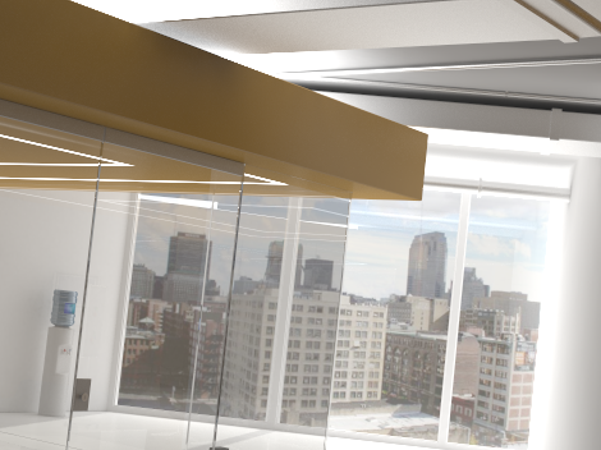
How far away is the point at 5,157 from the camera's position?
26.7 ft

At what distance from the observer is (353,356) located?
18.9 metres

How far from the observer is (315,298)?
11.2m

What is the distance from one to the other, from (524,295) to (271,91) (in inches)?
396

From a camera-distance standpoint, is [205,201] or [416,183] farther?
[416,183]

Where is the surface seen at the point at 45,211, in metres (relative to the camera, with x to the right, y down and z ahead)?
(-1.89, -0.10, 8.43)

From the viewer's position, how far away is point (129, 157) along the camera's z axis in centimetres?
910

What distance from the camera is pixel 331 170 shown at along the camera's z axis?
10461 mm

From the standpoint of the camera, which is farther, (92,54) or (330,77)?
(330,77)

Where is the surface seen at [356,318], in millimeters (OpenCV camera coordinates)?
(933, 1575, 18943)

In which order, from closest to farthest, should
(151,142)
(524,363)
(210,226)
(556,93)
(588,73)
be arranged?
(151,142) < (210,226) < (588,73) < (556,93) < (524,363)

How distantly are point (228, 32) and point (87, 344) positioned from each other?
263cm

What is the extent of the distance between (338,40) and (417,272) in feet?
35.5

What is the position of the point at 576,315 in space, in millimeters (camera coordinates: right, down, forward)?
(3455, 1131, 14126)

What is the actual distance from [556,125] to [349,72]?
7.61ft

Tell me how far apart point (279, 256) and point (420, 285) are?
335 inches

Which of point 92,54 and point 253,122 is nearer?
point 92,54

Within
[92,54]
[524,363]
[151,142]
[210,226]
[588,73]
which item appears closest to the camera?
[92,54]

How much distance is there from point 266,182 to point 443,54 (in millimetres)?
2007

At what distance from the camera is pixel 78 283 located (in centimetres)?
872

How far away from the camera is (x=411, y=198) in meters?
11.7

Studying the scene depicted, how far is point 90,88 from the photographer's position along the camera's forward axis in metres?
8.07

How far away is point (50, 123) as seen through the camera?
8.43 m
